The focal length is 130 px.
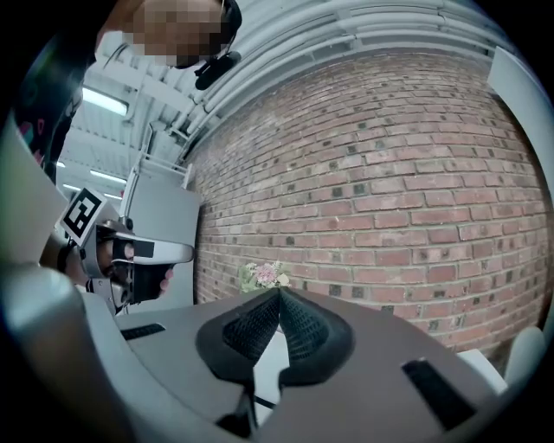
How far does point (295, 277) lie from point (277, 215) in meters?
0.290

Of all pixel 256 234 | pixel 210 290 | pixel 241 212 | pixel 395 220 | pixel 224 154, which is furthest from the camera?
pixel 224 154

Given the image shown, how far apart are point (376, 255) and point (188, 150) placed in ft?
9.569

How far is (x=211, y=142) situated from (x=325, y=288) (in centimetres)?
187.9

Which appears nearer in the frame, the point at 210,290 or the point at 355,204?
the point at 355,204

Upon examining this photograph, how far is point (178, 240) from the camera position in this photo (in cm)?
86.3

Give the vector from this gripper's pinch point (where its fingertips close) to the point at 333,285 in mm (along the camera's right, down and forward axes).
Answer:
(205, 176, 319)

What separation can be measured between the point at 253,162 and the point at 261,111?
0.554 metres

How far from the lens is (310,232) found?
1.689ft

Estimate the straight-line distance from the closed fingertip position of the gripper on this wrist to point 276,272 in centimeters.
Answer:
36.5

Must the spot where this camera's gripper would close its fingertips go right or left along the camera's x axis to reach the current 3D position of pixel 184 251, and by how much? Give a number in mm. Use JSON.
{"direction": "left", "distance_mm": 124}

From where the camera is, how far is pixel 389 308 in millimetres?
305

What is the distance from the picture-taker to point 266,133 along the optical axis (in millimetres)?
799

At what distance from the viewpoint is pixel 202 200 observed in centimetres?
117.2

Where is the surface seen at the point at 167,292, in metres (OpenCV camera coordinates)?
(-0.834, 0.526, 0.745)

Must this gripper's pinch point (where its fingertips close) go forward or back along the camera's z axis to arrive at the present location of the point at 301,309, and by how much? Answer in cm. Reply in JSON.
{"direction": "back", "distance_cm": 2.8}

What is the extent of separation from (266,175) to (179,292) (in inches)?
42.54

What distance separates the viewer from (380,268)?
1.154ft

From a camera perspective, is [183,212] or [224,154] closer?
[183,212]

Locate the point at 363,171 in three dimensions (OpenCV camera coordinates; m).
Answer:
(0.325, -0.192, 0.431)

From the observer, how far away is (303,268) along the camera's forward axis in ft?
1.645

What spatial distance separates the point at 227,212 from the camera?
2.844 ft

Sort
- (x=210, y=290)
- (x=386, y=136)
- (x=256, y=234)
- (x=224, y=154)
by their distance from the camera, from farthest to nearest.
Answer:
(x=224, y=154)
(x=210, y=290)
(x=256, y=234)
(x=386, y=136)

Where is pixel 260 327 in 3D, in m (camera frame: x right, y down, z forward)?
(-0.013, 0.075, 0.078)

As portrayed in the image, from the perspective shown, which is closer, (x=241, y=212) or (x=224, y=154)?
(x=241, y=212)

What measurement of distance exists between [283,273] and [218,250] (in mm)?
589

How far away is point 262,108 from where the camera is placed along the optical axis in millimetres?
917
